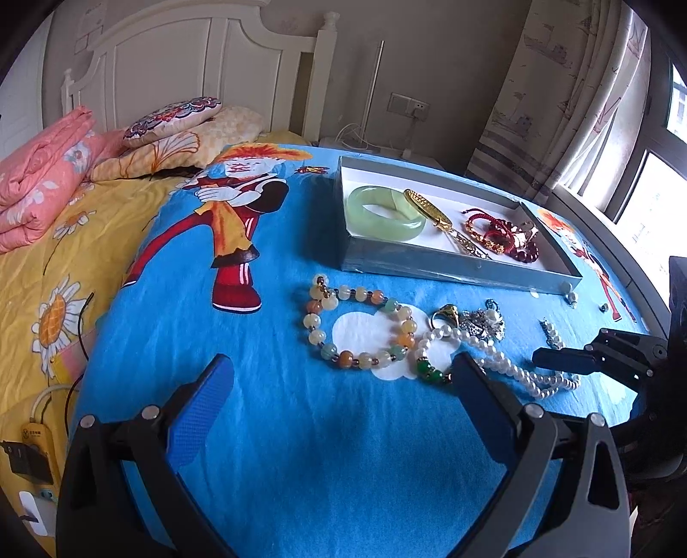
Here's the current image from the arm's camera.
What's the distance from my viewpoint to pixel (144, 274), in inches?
Maybe 6.3 in.
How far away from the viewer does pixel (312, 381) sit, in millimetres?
I'd estimate 134 mm.
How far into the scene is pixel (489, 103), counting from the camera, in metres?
0.841 m, roughly.
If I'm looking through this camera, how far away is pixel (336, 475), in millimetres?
I'd estimate 101 mm.
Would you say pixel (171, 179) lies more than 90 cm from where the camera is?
No.
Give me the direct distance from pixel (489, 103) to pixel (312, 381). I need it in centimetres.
129.4 cm or so.
